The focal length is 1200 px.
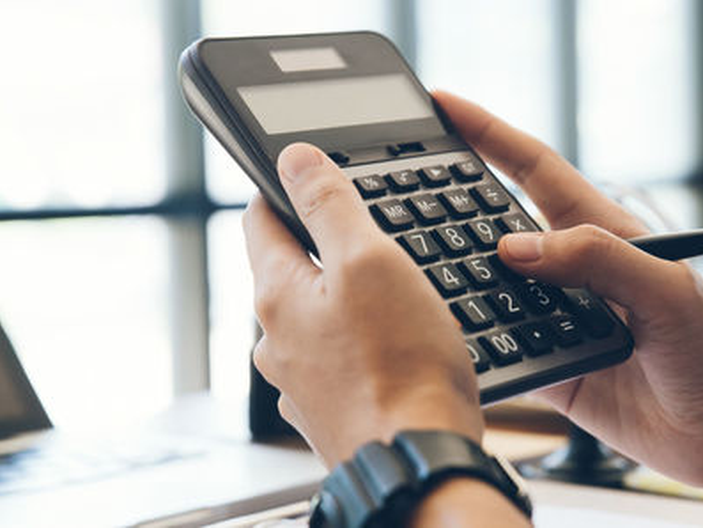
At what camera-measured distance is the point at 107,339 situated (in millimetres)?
2580

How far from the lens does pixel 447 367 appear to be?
51 cm

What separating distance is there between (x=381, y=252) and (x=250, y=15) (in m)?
2.36

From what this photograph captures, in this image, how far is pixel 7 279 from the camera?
7.74ft

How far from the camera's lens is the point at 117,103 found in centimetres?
254

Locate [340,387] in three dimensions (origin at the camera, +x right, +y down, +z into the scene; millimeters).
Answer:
(-4, 52, 509)

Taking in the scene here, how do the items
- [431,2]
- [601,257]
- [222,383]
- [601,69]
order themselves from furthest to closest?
[601,69], [431,2], [222,383], [601,257]

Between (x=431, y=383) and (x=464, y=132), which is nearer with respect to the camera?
(x=431, y=383)

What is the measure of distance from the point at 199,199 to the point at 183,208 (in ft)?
0.14

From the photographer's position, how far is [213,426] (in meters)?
0.97

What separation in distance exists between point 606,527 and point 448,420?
255 mm

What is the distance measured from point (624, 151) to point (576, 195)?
10.6 feet

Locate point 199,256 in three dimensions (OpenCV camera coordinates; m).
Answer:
(-0.34, -0.02, 2.69)

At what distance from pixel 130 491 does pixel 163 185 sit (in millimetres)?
1958

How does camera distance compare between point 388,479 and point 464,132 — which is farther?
point 464,132

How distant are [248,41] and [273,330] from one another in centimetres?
22

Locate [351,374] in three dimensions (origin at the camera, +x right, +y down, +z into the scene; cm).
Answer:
(0, 5, 50)

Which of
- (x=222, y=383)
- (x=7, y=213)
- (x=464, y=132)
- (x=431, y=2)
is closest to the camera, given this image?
(x=464, y=132)

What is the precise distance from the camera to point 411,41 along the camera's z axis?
10.4 feet

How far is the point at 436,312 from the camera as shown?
0.51m

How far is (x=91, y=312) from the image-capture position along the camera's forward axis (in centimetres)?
255

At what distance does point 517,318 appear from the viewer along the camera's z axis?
0.61 metres

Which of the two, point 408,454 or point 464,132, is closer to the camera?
point 408,454
